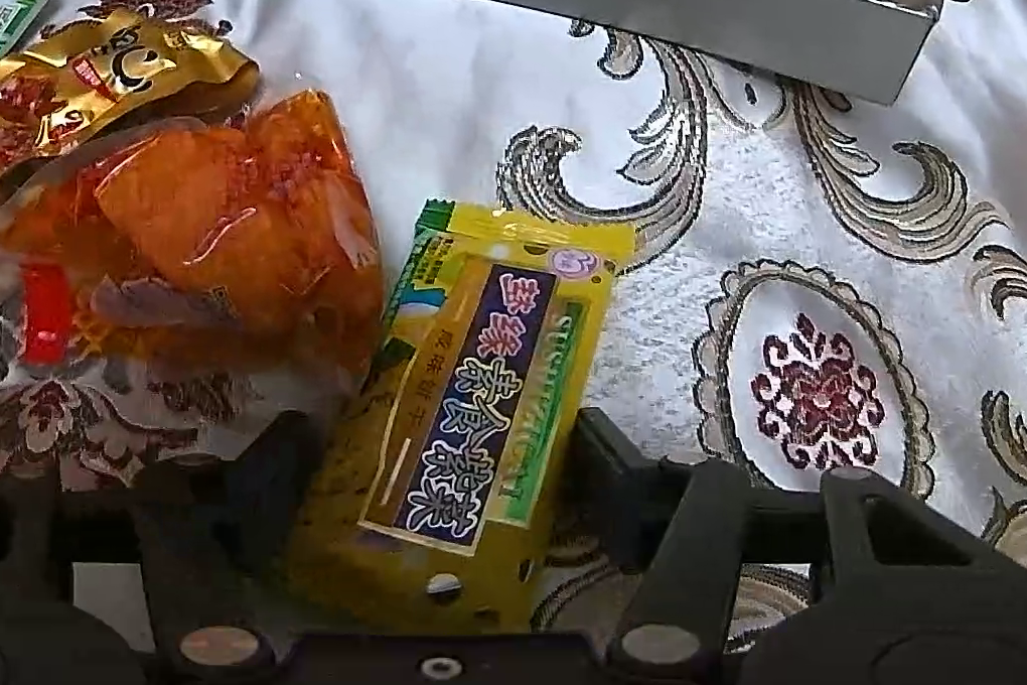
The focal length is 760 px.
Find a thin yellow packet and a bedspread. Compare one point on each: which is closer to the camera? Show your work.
Thin yellow packet: pixel (430, 505), depth ≈ 14.0 cm
Bedspread: pixel (978, 291), depth ≈ 17.9 cm
Compare the depths: 14.0 < 17.9
Answer: thin yellow packet
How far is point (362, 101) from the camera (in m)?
0.22
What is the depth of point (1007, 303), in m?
0.18
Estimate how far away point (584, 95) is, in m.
0.21
